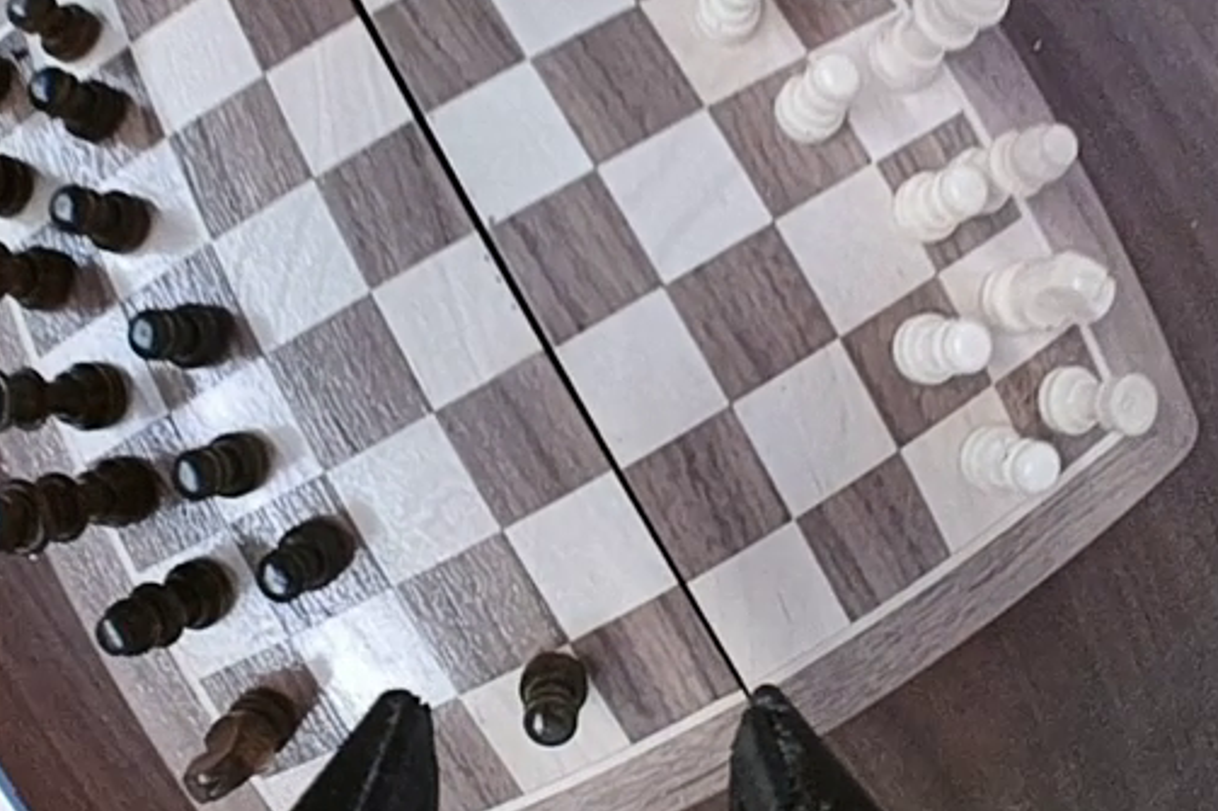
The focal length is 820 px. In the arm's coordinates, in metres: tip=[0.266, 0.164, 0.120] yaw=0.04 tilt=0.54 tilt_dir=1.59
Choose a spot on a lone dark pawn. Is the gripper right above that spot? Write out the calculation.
Lone dark pawn: at (550, 693)
Where the gripper would land: (575, 579)
Error right in the picture: about -0.006 m
Error up in the picture: about -0.021 m
Picture right, in the arm's axes = (cos(yaw), sin(yaw)) = (cos(0.04), sin(0.04)) = (0.999, 0.040)
Picture up, in the arm's axes = (-sin(yaw), cos(yaw)) = (-0.040, 0.999)
Move = error right * picture right + error up * picture up = -0.006 * (0.999, 0.040) + (-0.021) * (-0.040, 0.999) = (-0.005, -0.021) m
New position = tip + move = (0.266, 0.164) + (-0.005, -0.021) = (0.261, 0.143) m
Length of the move = sqrt((-0.005)^2 + (-0.021)^2) = 0.022 m
Lined up (within 0.02 m)? 0.022 >= 0.02, so no
